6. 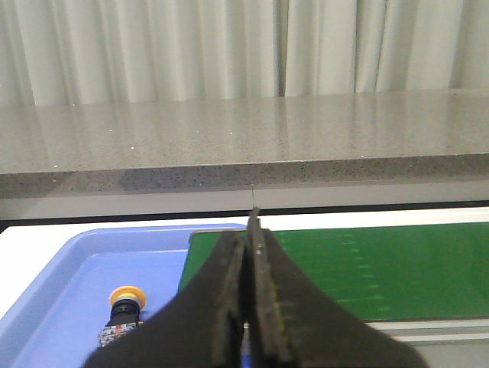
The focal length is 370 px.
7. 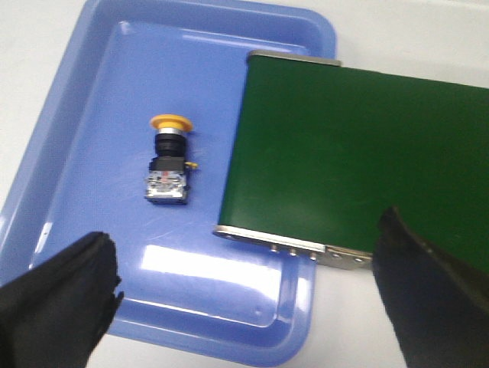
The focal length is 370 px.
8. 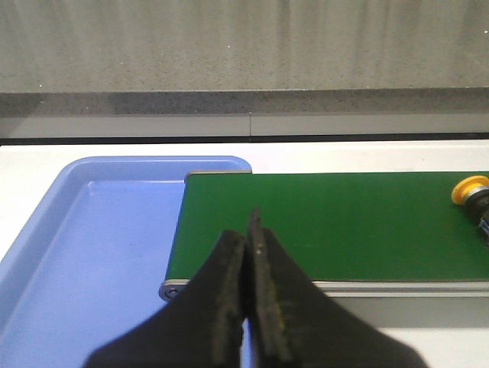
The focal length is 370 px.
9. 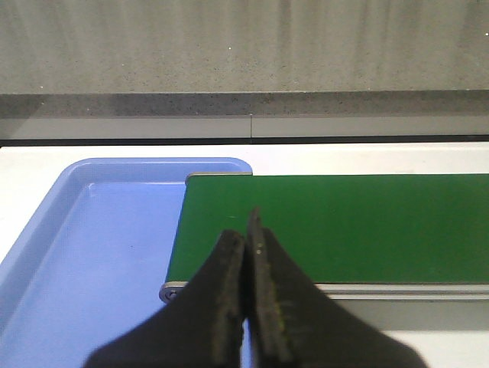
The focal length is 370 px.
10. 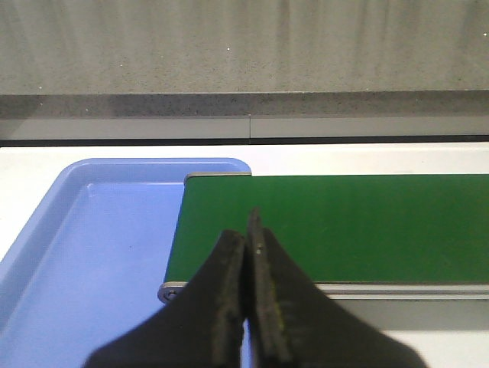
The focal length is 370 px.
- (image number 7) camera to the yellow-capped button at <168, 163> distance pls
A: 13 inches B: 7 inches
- A
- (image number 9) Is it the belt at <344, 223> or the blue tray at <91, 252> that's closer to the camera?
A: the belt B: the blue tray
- A
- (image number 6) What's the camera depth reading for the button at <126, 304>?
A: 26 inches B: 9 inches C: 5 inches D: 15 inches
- D
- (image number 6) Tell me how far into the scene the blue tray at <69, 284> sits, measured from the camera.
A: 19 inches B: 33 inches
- A
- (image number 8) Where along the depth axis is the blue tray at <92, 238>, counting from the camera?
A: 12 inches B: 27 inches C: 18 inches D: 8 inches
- C
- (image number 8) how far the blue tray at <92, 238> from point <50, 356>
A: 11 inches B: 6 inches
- B
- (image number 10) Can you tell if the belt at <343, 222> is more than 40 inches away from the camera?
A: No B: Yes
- A
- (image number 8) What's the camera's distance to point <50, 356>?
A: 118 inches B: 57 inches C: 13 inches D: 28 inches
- C
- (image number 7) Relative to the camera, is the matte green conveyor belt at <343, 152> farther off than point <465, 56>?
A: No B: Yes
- A
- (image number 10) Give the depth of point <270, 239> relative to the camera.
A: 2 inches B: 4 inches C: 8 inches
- B
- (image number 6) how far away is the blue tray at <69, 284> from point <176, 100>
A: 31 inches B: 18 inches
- A
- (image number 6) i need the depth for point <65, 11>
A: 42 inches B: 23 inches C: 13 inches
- A
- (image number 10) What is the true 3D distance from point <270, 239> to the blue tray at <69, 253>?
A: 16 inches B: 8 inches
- A
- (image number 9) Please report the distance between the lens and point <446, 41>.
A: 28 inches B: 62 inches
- A
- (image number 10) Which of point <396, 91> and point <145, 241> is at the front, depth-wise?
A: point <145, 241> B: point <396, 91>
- A
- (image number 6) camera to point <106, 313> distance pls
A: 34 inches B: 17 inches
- B
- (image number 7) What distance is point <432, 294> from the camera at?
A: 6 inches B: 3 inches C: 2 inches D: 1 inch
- B
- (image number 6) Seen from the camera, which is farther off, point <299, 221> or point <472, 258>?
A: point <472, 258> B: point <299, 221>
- B
